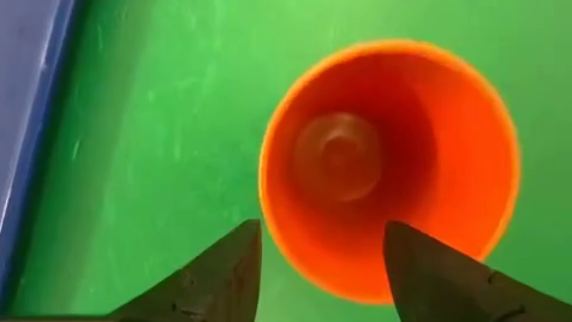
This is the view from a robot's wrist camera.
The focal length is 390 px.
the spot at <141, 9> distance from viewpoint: 9.2 inches.
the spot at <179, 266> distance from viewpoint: 9.5 inches.
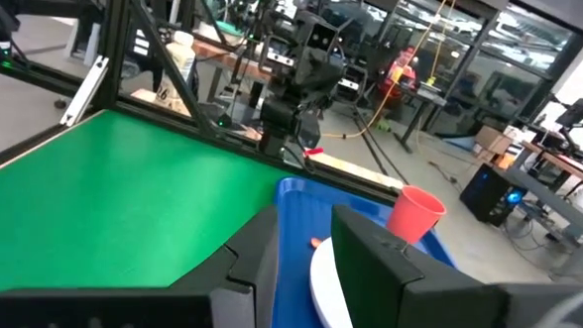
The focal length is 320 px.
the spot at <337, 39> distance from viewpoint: 18.9 inches.
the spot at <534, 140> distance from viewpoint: 138.8 inches.
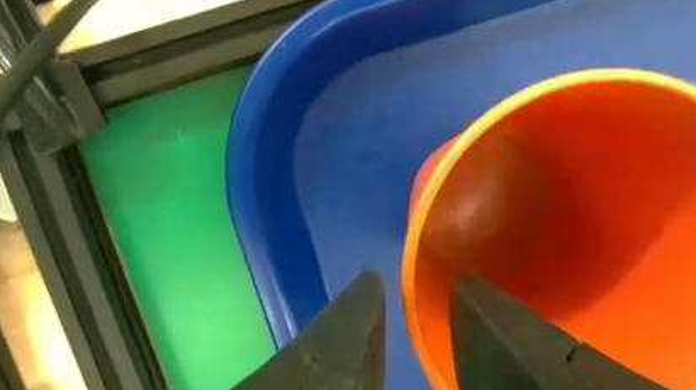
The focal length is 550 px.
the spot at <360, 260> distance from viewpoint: 9.8 inches.
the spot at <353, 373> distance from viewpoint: 2.5 inches.
